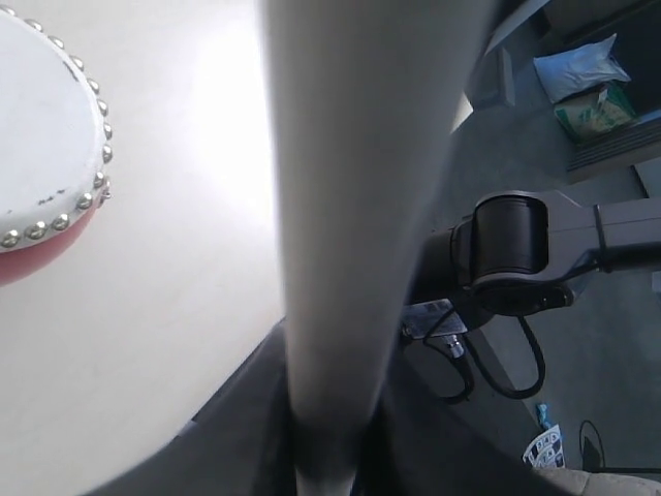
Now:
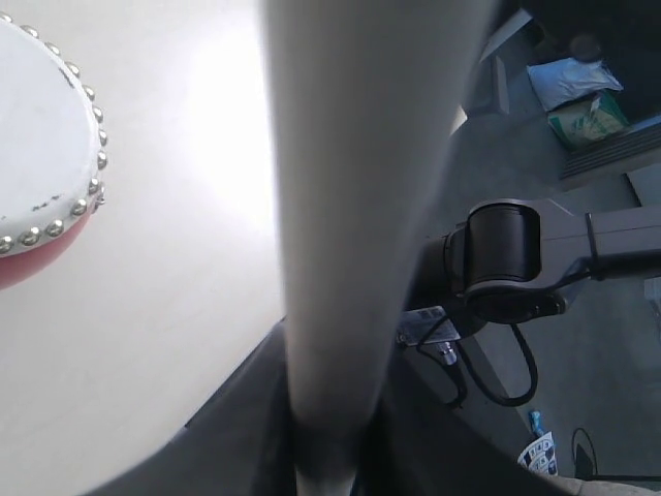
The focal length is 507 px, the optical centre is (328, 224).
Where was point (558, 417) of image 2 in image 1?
[565, 410]
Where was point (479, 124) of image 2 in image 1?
[485, 116]
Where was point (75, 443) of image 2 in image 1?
[84, 437]
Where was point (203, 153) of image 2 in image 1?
[208, 147]
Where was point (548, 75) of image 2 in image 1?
[555, 67]
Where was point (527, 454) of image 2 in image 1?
[534, 446]
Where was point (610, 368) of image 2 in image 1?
[618, 361]
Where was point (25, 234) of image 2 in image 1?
[31, 228]
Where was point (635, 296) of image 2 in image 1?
[643, 288]
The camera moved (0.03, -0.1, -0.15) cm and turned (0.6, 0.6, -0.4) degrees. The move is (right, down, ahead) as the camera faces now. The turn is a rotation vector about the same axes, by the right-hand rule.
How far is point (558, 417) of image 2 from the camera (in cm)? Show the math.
In image 1: (565, 410)
Lens distortion: small
With the camera's turn undone = (565, 410) rotated by (-0.6, -0.6, 0.4) degrees = (558, 417)
Parallax in x = 558 − 558 = 0 px, too small to triangulate
Depth ≈ 265.3 cm
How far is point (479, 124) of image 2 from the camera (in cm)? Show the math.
In image 1: (485, 116)
Lens distortion: small
With the camera's turn undone = (485, 116) rotated by (-0.6, -0.6, 0.4) degrees = (480, 123)
Parallax in x = 480 − 479 = 1 px, too small to triangulate
Depth ≈ 313.2 cm
